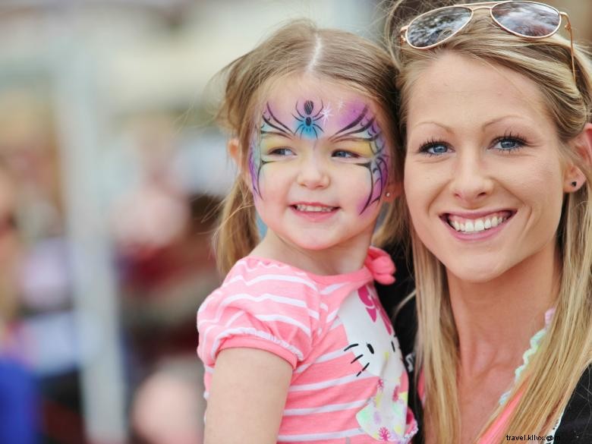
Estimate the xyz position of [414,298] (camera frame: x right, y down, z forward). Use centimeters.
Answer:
(38, 25, 259)

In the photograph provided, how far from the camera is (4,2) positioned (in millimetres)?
5180

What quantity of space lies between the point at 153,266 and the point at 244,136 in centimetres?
409

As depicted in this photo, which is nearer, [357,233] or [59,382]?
[357,233]

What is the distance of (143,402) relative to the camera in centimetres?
539

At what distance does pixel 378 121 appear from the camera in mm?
2256

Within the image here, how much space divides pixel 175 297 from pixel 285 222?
14.0 feet

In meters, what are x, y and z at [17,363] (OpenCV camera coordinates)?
(-1.54, 0.78, 4.46)

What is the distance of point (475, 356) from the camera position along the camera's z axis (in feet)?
7.73

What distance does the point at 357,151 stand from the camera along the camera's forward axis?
2203 millimetres

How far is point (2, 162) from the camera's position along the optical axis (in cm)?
545

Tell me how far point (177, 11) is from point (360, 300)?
15.5ft

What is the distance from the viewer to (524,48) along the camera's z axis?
2.07 meters

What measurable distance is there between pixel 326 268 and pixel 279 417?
18.8 inches

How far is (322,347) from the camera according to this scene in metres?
2.07

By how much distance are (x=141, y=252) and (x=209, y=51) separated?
2.69 meters

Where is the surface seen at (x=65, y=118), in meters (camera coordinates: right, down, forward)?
(-1.63, -0.74, 5.71)

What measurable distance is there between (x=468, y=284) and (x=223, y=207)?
87 centimetres

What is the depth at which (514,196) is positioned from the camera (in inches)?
81.4

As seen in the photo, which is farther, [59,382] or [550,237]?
[59,382]

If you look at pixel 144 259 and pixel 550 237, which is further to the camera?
pixel 144 259
